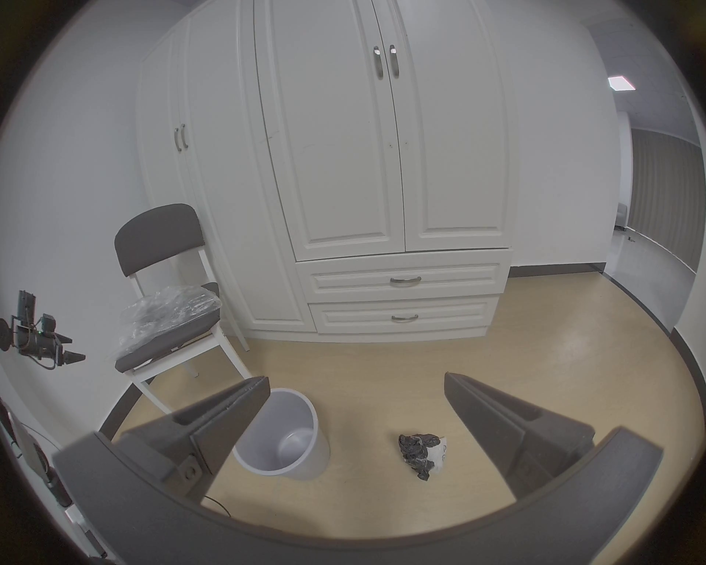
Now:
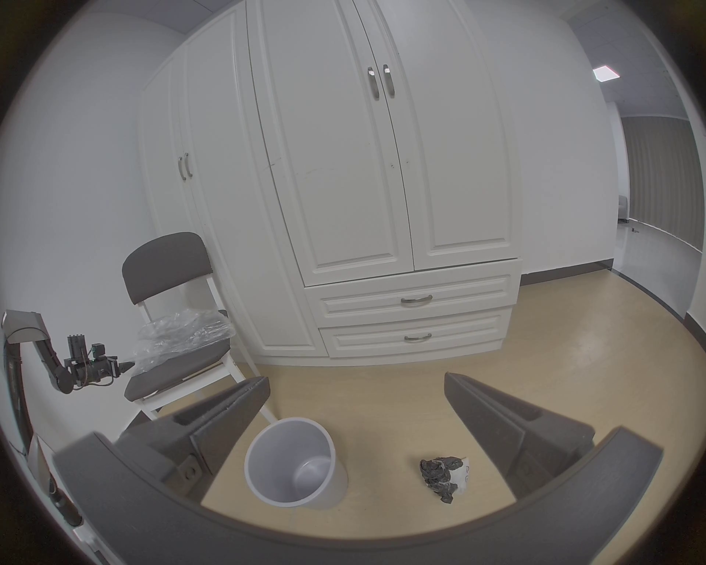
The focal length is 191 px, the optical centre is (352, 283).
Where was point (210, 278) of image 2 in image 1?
[202, 250]
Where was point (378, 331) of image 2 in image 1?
[367, 309]
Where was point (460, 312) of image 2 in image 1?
[447, 296]
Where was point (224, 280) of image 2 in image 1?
[216, 253]
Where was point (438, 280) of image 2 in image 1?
[428, 262]
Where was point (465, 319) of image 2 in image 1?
[452, 304]
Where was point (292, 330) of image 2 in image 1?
[281, 305]
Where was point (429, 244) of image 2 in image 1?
[421, 226]
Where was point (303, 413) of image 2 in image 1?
[290, 386]
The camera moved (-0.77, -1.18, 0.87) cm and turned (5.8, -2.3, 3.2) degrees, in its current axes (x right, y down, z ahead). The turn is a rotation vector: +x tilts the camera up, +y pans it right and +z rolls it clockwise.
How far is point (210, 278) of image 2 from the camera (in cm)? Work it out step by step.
Match in image 1: (202, 250)
Lens distortion: too large to triangulate
Depth ≈ 68.5 cm
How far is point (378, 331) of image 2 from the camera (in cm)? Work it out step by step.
Match in image 1: (367, 309)
Lens distortion: small
With the camera's turn undone = (367, 309) rotated by (-5.8, 2.3, -3.2) degrees = (377, 328)
Parallax in y = 328 − 331 = -3 px, too small to triangulate
Depth ≈ 74.1 cm
